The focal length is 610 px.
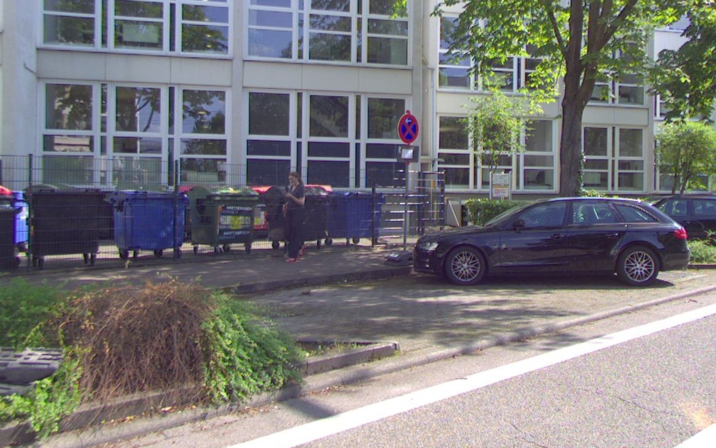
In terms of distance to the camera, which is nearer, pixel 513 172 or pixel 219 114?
pixel 219 114

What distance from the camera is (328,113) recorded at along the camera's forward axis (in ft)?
66.6

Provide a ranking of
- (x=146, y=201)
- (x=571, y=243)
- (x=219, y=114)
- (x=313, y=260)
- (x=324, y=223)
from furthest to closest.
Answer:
(x=219, y=114) > (x=324, y=223) > (x=313, y=260) > (x=146, y=201) > (x=571, y=243)

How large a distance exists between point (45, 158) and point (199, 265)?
8141 mm

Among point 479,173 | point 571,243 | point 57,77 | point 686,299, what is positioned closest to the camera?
point 686,299

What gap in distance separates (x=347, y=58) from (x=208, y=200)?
9.31 m

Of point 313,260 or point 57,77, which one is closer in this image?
point 313,260

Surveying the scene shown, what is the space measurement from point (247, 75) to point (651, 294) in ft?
40.7

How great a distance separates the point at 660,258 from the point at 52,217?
33.1 feet

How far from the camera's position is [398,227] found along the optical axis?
18957 mm

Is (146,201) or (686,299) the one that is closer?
(686,299)

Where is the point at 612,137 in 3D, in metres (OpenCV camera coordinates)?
(11.19, -3.66, 26.45)

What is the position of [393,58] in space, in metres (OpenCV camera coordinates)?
(1.10, -4.96, 18.61)

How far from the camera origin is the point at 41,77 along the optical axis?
1616cm

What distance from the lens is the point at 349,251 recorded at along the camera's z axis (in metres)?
14.0

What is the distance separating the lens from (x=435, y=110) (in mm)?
22711

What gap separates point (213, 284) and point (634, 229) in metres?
6.82

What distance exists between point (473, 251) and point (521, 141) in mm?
14660

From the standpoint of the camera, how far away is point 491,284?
393 inches

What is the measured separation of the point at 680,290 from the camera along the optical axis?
9261mm

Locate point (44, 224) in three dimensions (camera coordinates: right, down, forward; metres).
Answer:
(-5.30, 0.01, 10.21)

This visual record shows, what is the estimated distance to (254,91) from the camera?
17.6 m

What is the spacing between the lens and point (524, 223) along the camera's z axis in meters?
11.4
